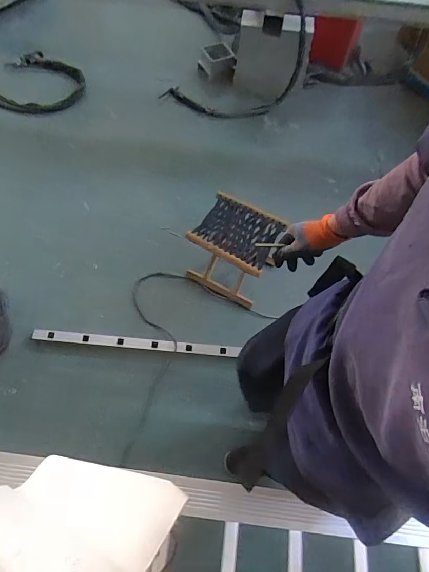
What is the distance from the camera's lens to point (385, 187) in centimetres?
56.1

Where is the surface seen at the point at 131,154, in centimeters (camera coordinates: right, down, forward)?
(-45.8, -72.1, 205.9)

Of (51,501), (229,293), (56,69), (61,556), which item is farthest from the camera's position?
(56,69)

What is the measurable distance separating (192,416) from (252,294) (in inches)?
20.60

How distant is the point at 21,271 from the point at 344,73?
79.44 inches

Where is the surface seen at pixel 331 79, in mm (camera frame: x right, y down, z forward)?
(679, -1202, 2179)

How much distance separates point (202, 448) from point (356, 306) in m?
1.045

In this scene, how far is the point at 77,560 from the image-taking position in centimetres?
38.6

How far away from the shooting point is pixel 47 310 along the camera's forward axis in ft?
4.519

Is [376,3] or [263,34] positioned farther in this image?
[263,34]

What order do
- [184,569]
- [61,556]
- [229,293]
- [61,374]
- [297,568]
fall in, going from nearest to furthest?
[61,556], [297,568], [184,569], [61,374], [229,293]

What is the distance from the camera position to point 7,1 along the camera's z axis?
81.39 inches

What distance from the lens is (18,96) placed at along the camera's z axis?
2287 mm

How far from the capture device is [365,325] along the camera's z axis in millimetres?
370

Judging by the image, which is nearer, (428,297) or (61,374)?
(428,297)

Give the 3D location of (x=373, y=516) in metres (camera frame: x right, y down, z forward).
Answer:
(0.213, 0.309, 0.502)

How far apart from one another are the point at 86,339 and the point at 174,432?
466mm

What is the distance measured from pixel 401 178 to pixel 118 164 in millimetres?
1786

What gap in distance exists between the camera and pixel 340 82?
2151mm

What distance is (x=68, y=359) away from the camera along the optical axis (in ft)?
4.460

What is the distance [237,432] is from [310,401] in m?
0.889

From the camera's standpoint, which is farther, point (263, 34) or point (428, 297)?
point (263, 34)

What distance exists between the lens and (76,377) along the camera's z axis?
4.422ft
